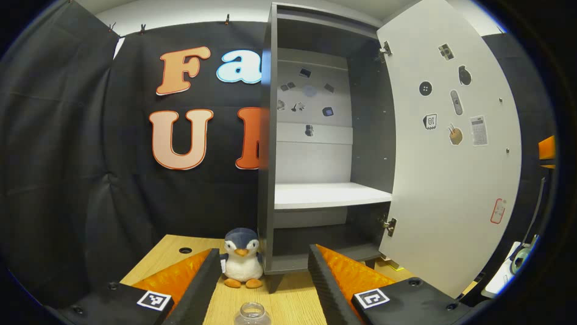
Say the depth of point (350, 117). (in cm)
Answer: 30.5 centimetres.
dist point (159, 232) to point (384, 132) (cm)?
Answer: 46.4 centimetres.
What's the camera-distance offset of point (134, 184) beyond point (384, 132) (cm)?
Answer: 7.8 centimetres.
How far away from the viewer does point (304, 212) sit (cm)?
Answer: 29.1 centimetres.
Distance between point (134, 184) and point (320, 45) please
(in cm)
Answer: 44.7 centimetres.
